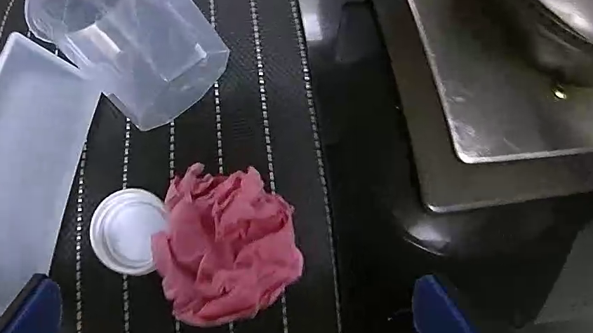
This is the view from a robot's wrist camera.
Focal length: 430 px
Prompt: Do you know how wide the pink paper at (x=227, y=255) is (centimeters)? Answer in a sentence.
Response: The pink paper at (x=227, y=255) has a width of 4.7 cm.

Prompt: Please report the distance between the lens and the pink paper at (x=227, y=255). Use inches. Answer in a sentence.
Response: The range from the camera to the pink paper at (x=227, y=255) is 5.3 in.

